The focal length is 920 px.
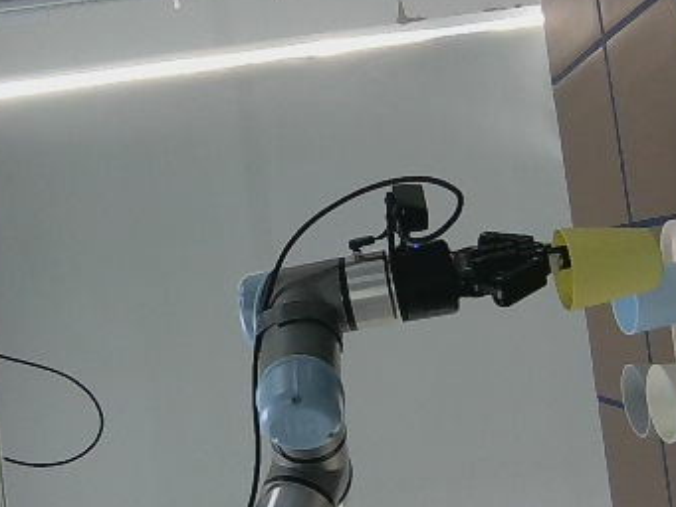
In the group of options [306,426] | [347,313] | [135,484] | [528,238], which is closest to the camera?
[306,426]

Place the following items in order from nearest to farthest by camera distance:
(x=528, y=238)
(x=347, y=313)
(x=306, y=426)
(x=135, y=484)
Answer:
(x=306, y=426) → (x=347, y=313) → (x=528, y=238) → (x=135, y=484)

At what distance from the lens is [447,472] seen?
2607 mm

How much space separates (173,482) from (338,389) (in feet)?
6.35

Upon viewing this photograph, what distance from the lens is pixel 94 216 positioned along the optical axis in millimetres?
2655

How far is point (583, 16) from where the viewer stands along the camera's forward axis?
124.2cm

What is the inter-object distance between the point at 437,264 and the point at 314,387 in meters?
0.18

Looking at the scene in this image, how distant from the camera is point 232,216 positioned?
2661 mm

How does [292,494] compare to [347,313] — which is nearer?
[292,494]

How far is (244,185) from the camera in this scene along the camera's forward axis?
2668 millimetres

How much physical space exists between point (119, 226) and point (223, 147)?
0.38 metres

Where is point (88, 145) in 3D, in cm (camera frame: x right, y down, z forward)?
(-73.1, -31.7, 266.7)

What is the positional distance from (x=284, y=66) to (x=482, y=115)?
1.943 feet

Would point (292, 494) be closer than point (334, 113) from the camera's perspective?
Yes

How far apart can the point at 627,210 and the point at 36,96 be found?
78.43 inches

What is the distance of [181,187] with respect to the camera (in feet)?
8.74

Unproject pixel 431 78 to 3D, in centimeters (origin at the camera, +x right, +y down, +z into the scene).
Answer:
(26.9, -50.9, 269.2)

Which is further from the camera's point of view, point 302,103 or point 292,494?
point 302,103

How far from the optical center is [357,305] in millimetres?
866

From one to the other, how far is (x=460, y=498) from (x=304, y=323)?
1.92 meters

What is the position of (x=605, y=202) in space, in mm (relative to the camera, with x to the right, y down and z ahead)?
(356, -67, 1249)

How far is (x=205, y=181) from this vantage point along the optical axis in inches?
104.95

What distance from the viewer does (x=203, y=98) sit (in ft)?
8.79
